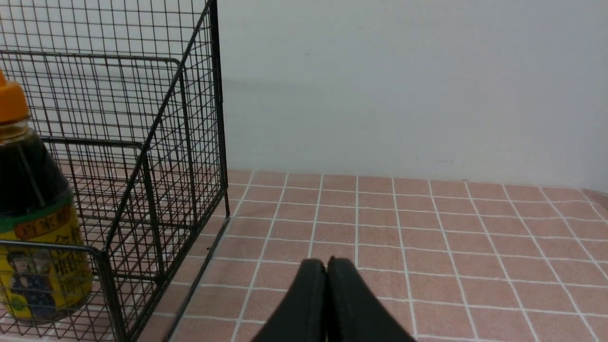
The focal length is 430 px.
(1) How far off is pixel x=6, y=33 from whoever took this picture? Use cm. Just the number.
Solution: 55.7
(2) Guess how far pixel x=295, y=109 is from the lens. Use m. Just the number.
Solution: 0.569
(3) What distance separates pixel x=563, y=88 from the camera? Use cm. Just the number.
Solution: 52.4
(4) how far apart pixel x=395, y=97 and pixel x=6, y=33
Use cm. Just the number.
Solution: 51.0
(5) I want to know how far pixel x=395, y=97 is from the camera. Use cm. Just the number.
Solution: 54.9
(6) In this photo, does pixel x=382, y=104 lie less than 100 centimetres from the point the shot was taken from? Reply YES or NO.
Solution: YES
